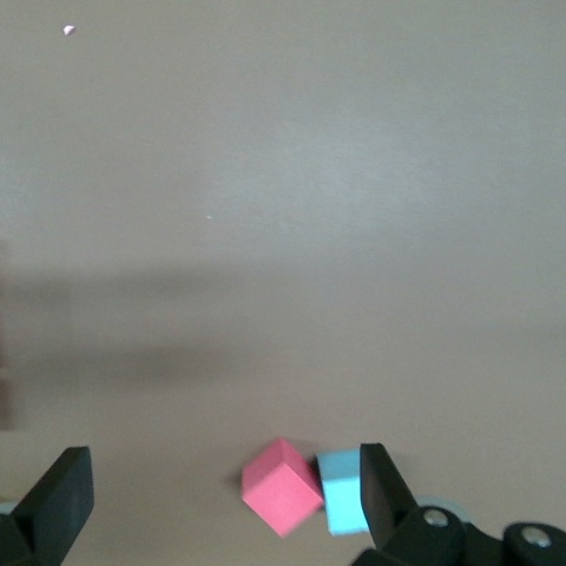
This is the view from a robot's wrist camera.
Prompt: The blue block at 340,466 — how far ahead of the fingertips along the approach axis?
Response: About 30.6 cm.

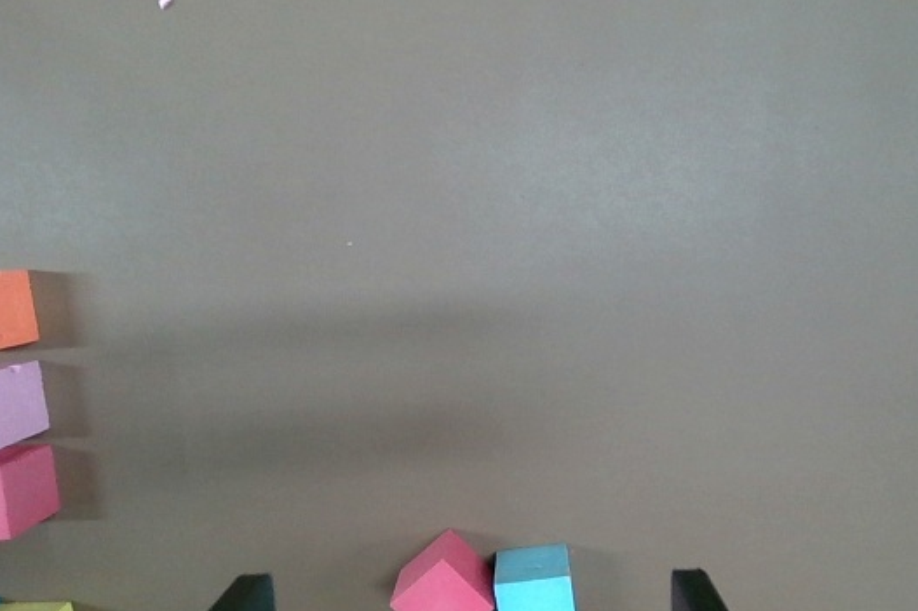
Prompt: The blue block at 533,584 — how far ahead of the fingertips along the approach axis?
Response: About 35.2 cm.

